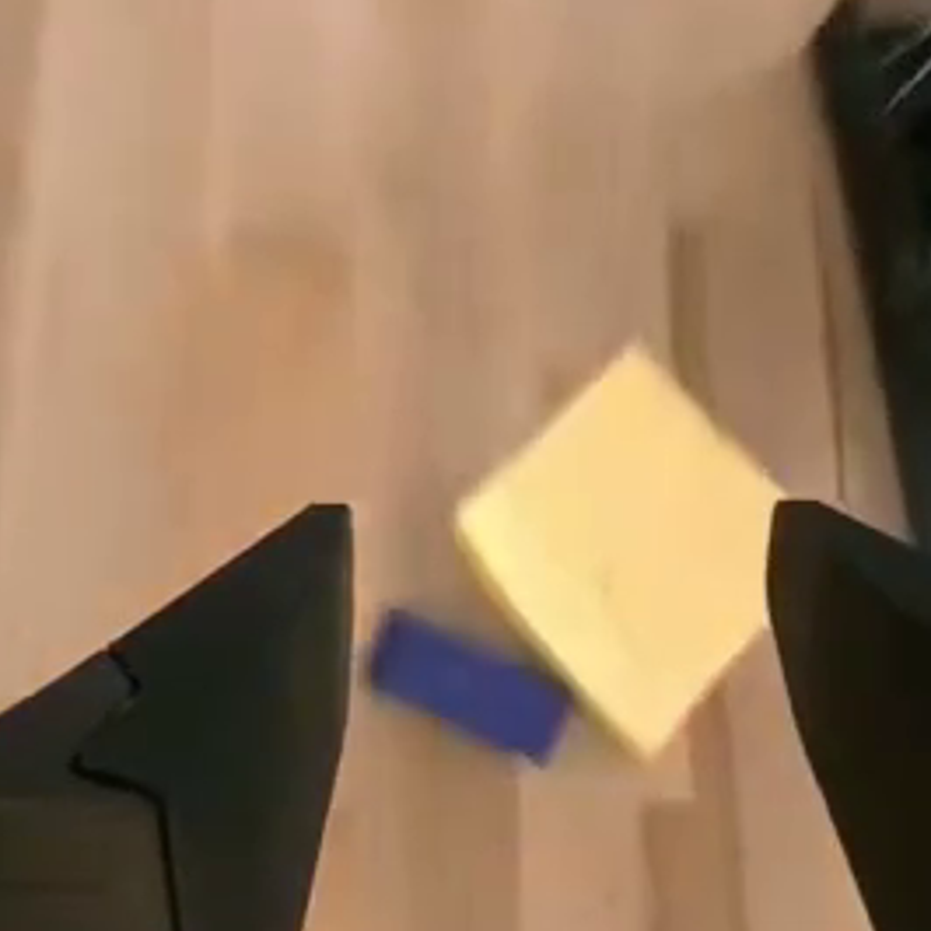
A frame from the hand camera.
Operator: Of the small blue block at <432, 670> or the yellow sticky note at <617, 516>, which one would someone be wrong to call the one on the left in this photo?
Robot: the yellow sticky note
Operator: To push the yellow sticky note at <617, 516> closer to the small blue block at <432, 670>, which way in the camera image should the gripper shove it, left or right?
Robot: left
